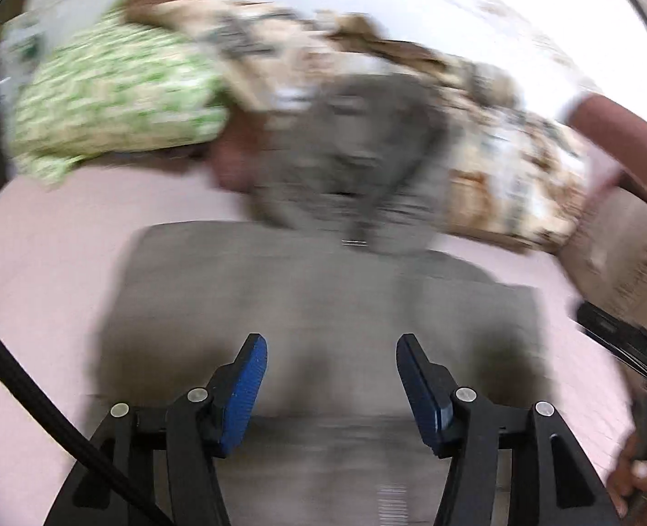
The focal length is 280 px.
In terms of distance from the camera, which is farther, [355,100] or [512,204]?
[512,204]

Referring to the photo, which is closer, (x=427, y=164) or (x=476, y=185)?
(x=427, y=164)

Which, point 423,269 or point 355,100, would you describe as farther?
point 423,269

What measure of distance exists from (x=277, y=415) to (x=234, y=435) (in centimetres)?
15.6

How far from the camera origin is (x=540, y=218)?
1.548ft

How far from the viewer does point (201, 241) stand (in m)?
0.291

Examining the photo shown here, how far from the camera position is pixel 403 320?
1.014 feet

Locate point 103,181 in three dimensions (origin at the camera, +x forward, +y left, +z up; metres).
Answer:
(0.377, 0.397, 0.148)

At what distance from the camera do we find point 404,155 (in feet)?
1.215

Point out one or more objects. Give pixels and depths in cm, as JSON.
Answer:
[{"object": "jacket", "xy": [326, 290], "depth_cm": 31.1}]

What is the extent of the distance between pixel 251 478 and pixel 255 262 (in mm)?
213

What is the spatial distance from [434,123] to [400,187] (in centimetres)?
10.9

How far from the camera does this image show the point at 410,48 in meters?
0.428

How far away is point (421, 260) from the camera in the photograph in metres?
0.373

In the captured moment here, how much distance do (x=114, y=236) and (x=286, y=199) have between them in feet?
0.840

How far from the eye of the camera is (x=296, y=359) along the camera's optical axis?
0.249 meters

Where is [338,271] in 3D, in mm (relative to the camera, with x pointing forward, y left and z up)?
(332, -18, -10)

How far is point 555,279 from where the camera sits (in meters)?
0.518
